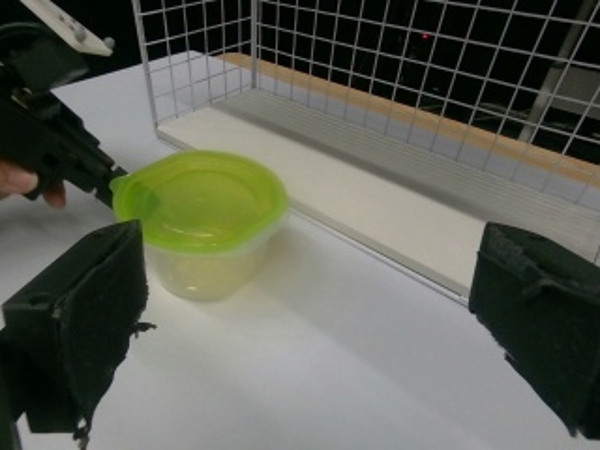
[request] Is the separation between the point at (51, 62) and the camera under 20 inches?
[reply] Yes
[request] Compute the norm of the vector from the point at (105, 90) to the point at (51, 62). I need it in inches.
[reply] In the real scene, the point at (105, 90) and the point at (51, 62) are separated by 12.7 inches, point to point.
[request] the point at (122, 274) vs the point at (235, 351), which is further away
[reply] Looking at the point at (122, 274) and the point at (235, 351), the one further back is the point at (235, 351).
